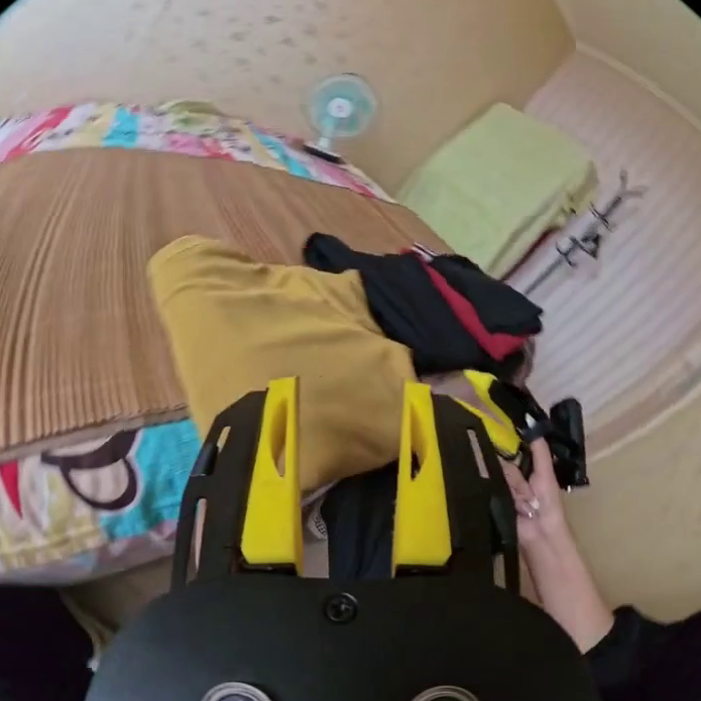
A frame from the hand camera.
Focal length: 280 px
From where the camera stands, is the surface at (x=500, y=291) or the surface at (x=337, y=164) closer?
The surface at (x=500, y=291), it seems.
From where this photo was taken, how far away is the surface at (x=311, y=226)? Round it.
Estimated at 62 cm.
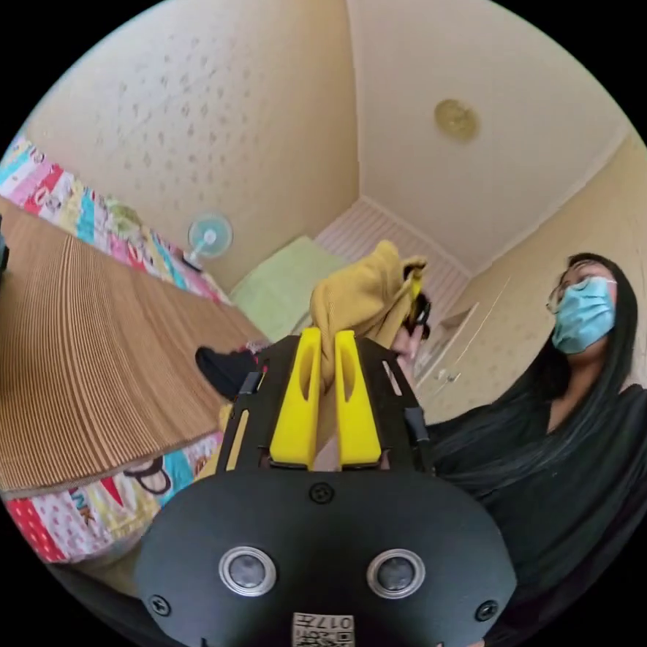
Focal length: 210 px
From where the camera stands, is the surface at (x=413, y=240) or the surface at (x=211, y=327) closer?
The surface at (x=211, y=327), it seems.
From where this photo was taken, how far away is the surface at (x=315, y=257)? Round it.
Estimated at 248 cm.
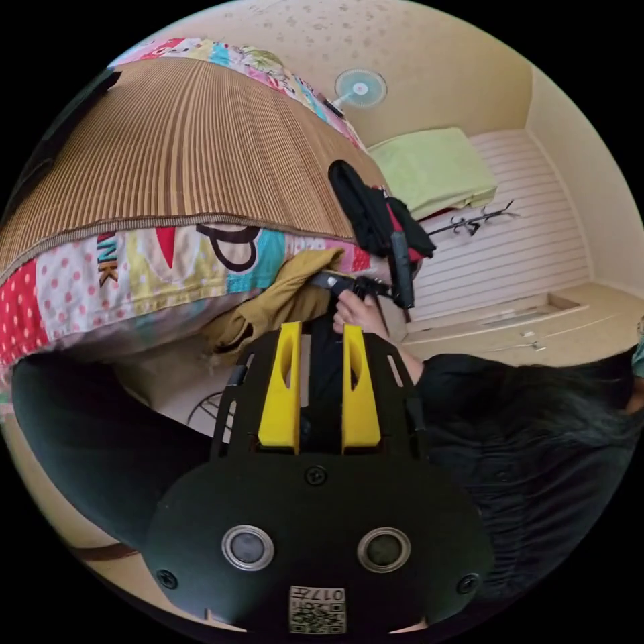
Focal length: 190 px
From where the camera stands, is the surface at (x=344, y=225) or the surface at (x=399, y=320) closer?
The surface at (x=344, y=225), it seems.
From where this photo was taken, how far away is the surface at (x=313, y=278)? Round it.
Estimated at 31 cm.
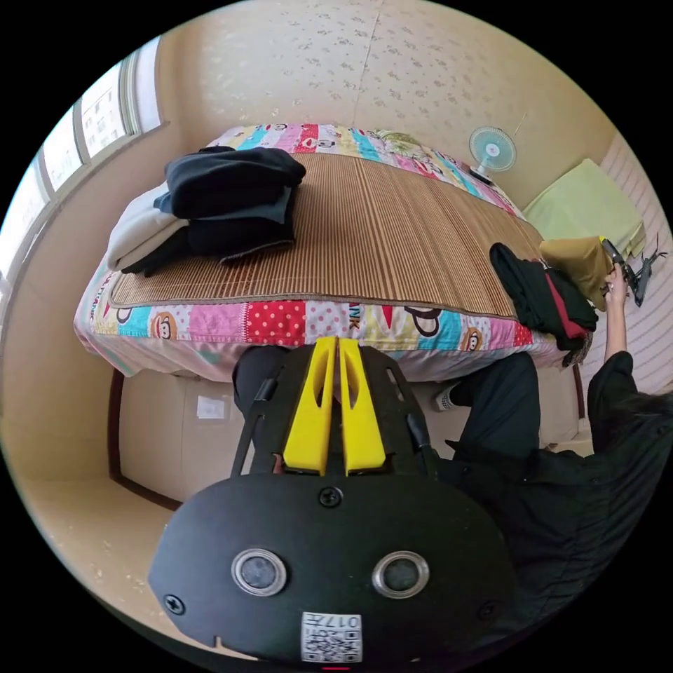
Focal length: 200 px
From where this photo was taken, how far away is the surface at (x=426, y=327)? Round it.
Estimated at 38 cm.
